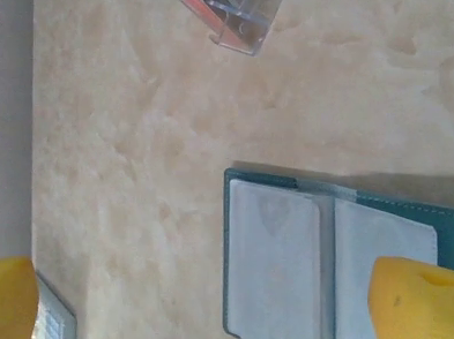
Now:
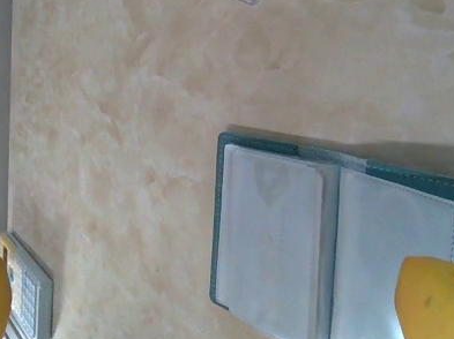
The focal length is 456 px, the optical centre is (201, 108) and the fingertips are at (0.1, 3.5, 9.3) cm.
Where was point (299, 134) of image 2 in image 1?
[297, 167]
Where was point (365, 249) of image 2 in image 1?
[360, 275]
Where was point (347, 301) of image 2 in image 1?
[348, 326]
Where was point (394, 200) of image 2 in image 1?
[382, 226]
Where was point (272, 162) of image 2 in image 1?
[273, 194]
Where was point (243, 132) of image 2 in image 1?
[246, 167]
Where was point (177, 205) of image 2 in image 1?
[190, 239]
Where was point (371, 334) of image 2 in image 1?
out of view
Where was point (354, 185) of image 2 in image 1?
[347, 214]
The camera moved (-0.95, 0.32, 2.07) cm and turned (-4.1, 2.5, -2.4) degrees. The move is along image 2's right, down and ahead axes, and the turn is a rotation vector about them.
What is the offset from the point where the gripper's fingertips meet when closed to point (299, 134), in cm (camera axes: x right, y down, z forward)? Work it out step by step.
In image 1: (297, 167)
Lens distortion: small
Corrected for the turn = (297, 167) rotated by (4.1, -2.5, 2.4) degrees = (274, 137)
Parallax in x = 274 − 299 = -25 px
Pixels from centre = 274 − 201 = 73 px
Depth = (focal length × move right − pixels from centre × move ahead) / parallax = (456 × (-0.95) − 73 × 2.07) / (-25) = (-433.2 − 151.11) / (-25) = -584.31 / (-25) = 23.4 cm
Right of the camera = (x − centre x) × depth / focal length = (299 − 201) × 23.4 / 456 = 5.0 cm
Down from the camera = (y − centre y) × depth / focal length = (134 − 108) × 23.4 / 456 = 1.3 cm
Offset = (right, down, depth) − fingertips = (5.0, 1.3, 23.4) − (0.1, 3.5, 9.3) = (4.9, -2.2, 14.1) cm
Between the fingers? no
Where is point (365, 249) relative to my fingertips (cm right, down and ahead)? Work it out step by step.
In image 1: (360, 275)
Lens distortion: small
Corrected for the turn = (360, 275) rotated by (4.1, -2.5, 2.4) degrees = (328, 243)
Parallax in x = 328 − 365 = -37 px
Pixels from centre = 328 − 201 = 127 px
Depth = (focal length × move right − pixels from centre × move ahead) / parallax = (456 × (-0.95) − 127 × 2.07) / (-37) = (-433.2 − 262.89) / (-37) = -696.09 / (-37) = 18.8 cm
Right of the camera = (x − centre x) × depth / focal length = (365 − 201) × 18.8 / 456 = 6.8 cm
Down from the camera = (y − centre y) × depth / focal length = (249 − 108) × 18.8 / 456 = 5.8 cm
Offset = (right, down, depth) − fingertips = (6.8, 5.8, 18.8) − (0.1, 3.5, 9.3) = (6.7, 2.3, 9.5) cm
Between the fingers? no
